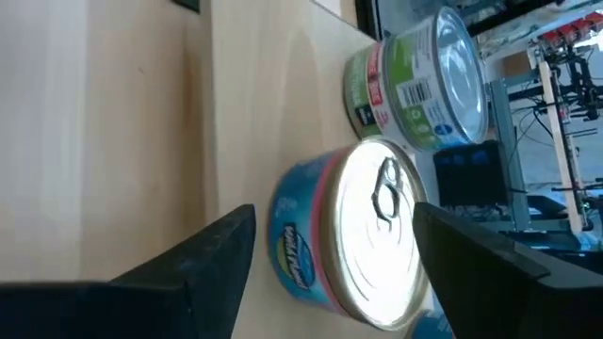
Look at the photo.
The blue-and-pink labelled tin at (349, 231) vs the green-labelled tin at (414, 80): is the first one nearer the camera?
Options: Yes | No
Yes
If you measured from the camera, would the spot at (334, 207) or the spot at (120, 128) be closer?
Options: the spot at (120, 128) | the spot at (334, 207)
the spot at (334, 207)
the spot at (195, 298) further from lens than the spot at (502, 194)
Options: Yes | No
No
